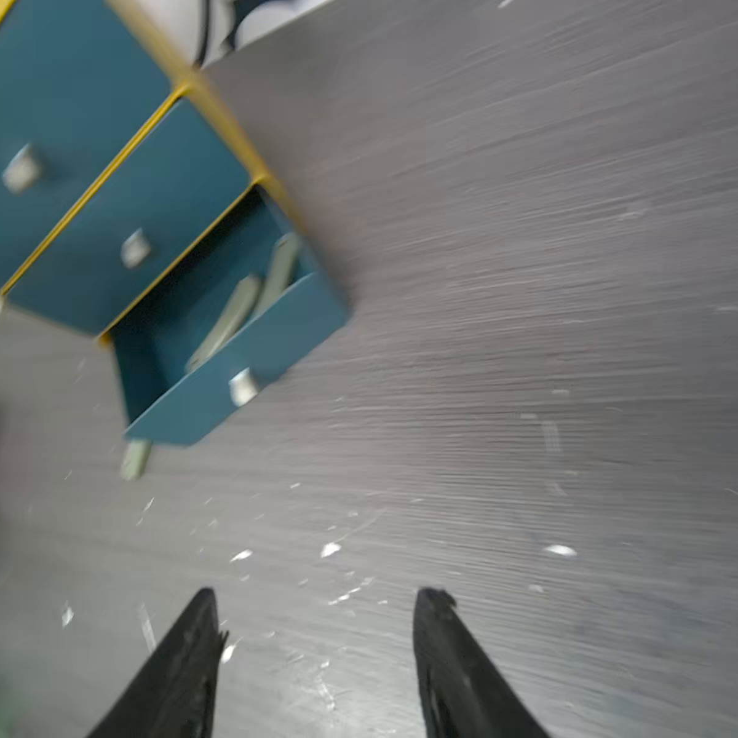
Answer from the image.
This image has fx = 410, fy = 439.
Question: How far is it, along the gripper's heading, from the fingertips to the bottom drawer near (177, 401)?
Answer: 20.4 cm

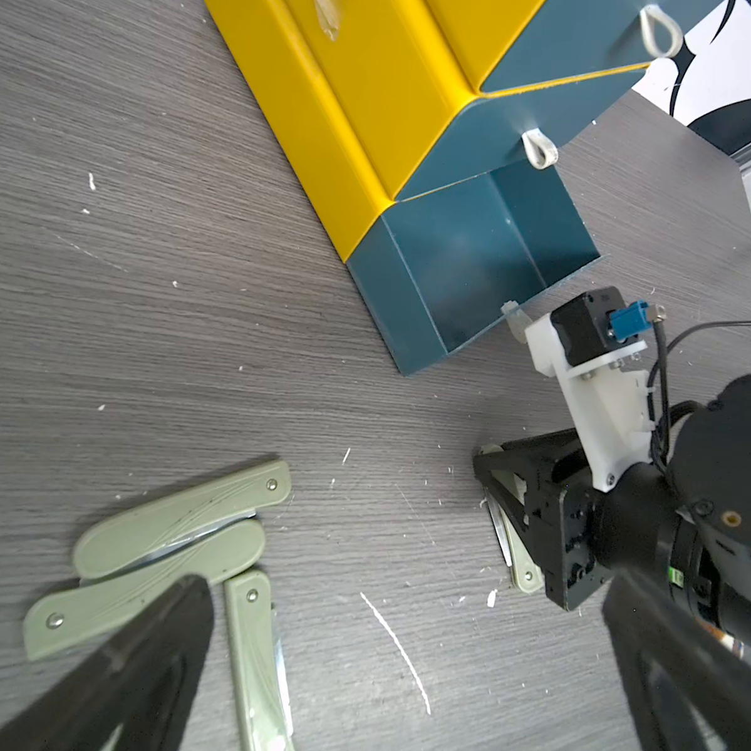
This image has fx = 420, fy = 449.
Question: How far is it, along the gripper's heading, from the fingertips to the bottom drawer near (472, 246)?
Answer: 30.0 cm

